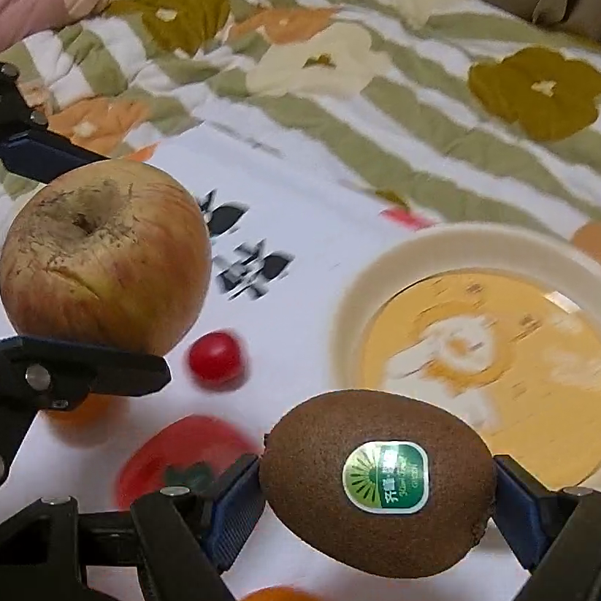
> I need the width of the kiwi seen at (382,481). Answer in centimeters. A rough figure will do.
Around 6cm, I'd say.
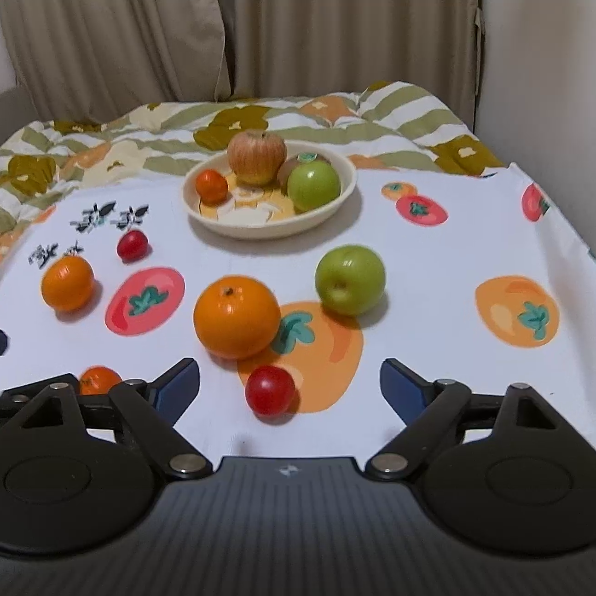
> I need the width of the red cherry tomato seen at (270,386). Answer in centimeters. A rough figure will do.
Around 3cm, I'd say.
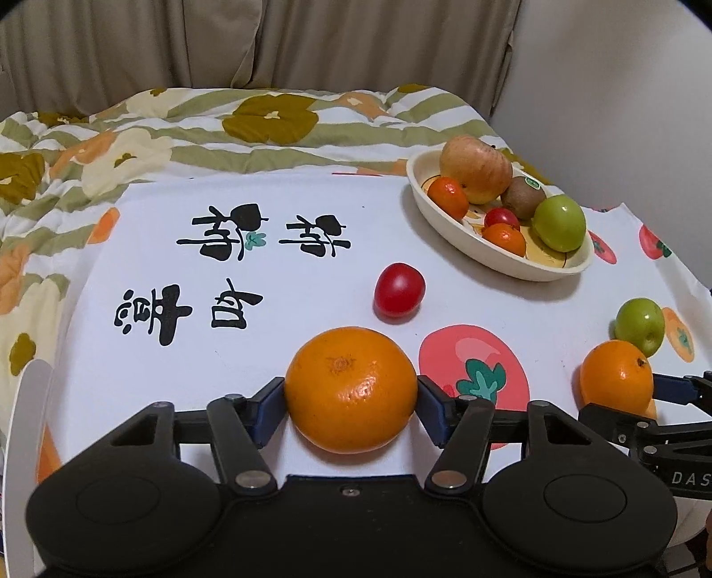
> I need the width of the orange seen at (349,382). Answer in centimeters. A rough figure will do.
Around 5cm, I'd say.
